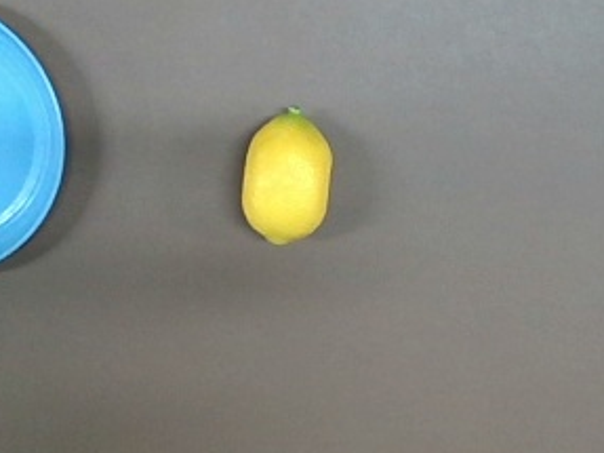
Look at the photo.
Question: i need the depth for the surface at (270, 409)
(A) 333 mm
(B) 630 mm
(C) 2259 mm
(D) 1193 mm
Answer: (B)

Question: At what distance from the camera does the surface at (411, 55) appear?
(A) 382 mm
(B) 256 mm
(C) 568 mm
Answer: (C)

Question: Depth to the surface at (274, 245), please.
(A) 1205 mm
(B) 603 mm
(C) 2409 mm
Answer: (B)

